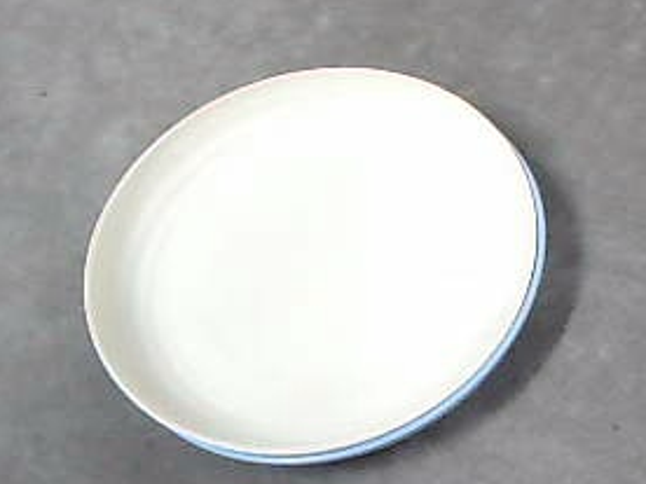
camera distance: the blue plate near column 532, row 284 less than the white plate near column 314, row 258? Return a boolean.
true

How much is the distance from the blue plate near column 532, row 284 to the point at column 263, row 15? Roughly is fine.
269mm

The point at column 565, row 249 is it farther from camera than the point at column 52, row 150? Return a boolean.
false

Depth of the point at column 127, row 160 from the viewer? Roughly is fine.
582mm

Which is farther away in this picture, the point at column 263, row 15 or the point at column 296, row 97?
the point at column 263, row 15

